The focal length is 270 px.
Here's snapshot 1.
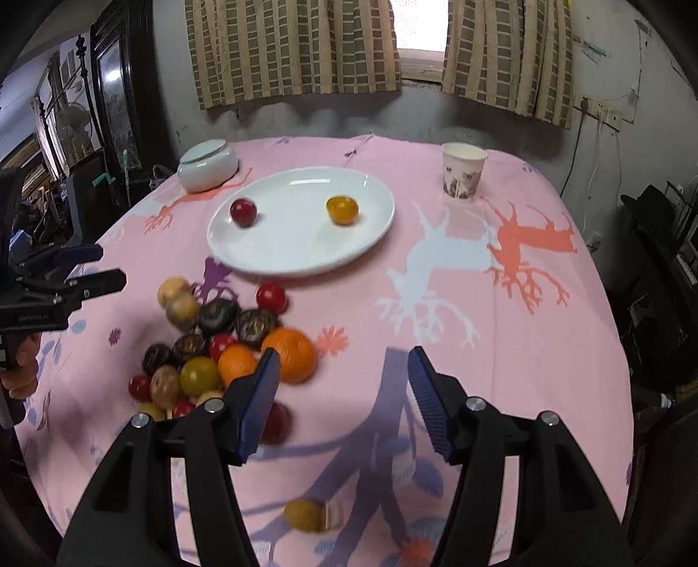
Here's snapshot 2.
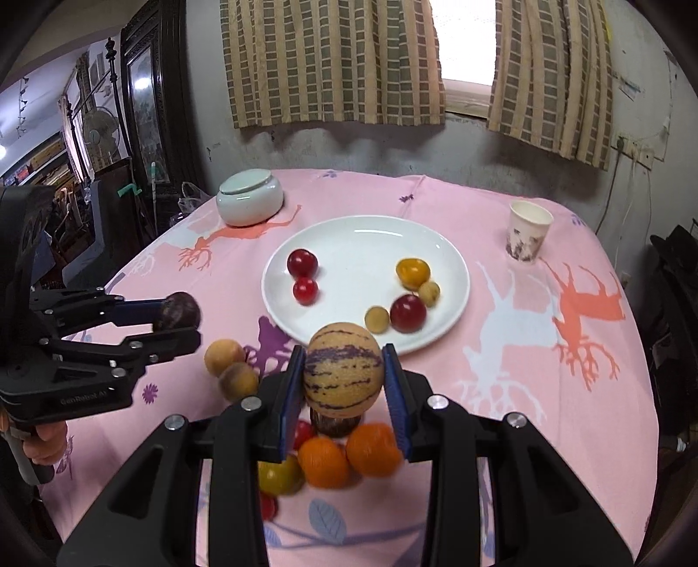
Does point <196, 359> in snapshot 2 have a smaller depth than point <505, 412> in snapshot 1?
no
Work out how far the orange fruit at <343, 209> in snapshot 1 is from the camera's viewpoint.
~33 cm
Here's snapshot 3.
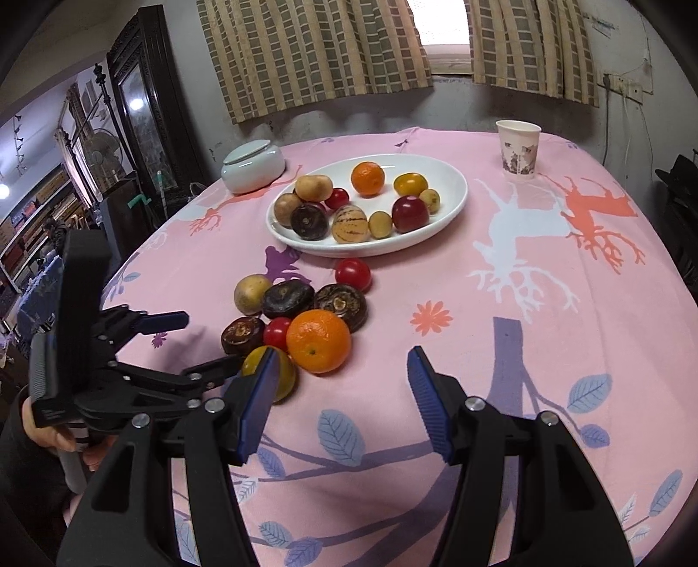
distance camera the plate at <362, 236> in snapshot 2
~41 cm
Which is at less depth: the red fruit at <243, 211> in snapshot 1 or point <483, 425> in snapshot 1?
point <483, 425> in snapshot 1
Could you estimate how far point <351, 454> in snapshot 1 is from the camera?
~18 cm
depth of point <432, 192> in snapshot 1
~40 cm
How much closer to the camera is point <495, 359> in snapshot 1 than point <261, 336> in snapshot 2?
8 cm
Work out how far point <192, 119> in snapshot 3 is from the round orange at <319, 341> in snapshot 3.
~167 cm
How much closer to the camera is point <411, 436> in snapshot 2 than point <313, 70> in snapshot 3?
69 cm
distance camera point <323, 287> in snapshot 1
~29 cm
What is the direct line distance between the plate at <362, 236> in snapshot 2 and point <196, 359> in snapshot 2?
~29 cm
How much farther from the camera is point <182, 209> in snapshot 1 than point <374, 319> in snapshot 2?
17 cm
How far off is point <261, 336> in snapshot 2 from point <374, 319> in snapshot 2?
~13 cm
